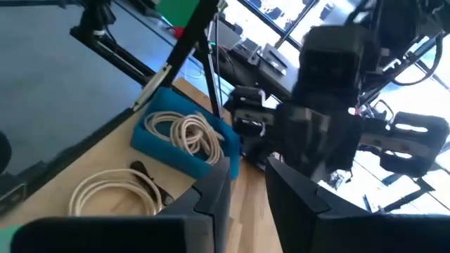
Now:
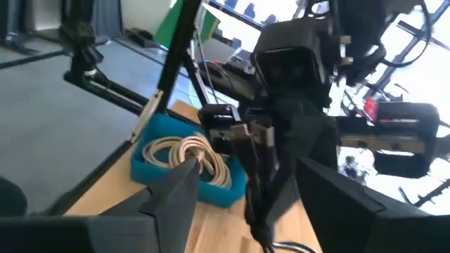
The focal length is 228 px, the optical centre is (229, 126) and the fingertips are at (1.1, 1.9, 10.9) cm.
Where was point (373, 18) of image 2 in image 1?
[403, 37]
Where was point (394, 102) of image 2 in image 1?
[409, 113]
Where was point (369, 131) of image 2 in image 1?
[386, 132]
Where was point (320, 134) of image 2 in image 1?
[349, 129]
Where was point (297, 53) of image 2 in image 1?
[343, 56]
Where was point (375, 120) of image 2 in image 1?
[392, 124]
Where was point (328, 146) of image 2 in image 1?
[354, 140]
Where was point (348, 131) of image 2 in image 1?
[369, 130]
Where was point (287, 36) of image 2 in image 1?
[337, 39]
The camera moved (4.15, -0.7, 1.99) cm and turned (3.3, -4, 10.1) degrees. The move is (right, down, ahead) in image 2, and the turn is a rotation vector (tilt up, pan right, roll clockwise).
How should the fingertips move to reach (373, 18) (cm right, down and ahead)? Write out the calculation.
Same point in image 1: (403, 37)
Lens distortion: small
Without the rotation = (403, 37) rotated by (-3.3, 4, -10.1) degrees = (406, 16)
Disparity in x = 406 - 373 = 33 px
Pixels from centre = 406 - 229 = 177 px
Depth = (focal length · move right - pixels from centre · move ahead) / disparity = (228 · 4.15 - 177 · 1.99) / 33 = (946.2 - 352.23) / 33 = 593.97 / 33 = 18.0 cm
Right of the camera ≈ 11.5 cm
Down from the camera ≈ -8.7 cm
From the fingertips = (right, down, depth) - fingertips = (11.5, -8.7, 18.0) - (1.1, 1.9, 10.9) = (10.4, -10.6, 7.1) cm
If I closed now, would that point be between the fingertips? no
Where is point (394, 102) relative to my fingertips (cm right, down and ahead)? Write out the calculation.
Same point in image 1: (409, 113)
Lens distortion: small
Without the rotation = (409, 113) rotated by (-3.3, 4, -10.1) degrees = (431, 91)
Disparity in x = 431 - 394 = 37 px
Pixels from centre = 431 - 229 = 202 px
Depth = (focal length · move right - pixels from centre · move ahead) / disparity = (228 · 4.15 - 202 · 1.99) / 37 = (946.2 - 401.98) / 37 = 544.22 / 37 = 14.7 cm
Right of the camera = (x - centre x) · depth / focal length = (394 - 229) · 14.7 / 228 = 10.6 cm
Down from the camera = (y - centre y) · depth / focal length = (102 - 126) · 14.7 / 228 = -1.5 cm
From the fingertips = (right, down, depth) - fingertips = (10.6, -1.5, 14.7) - (1.1, 1.9, 10.9) = (9.5, -3.4, 3.8) cm
If I closed now, would that point be between the fingertips? no
